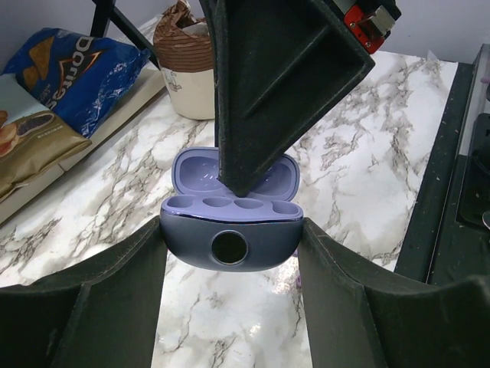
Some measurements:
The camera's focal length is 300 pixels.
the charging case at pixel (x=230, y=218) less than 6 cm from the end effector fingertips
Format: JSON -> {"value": true}
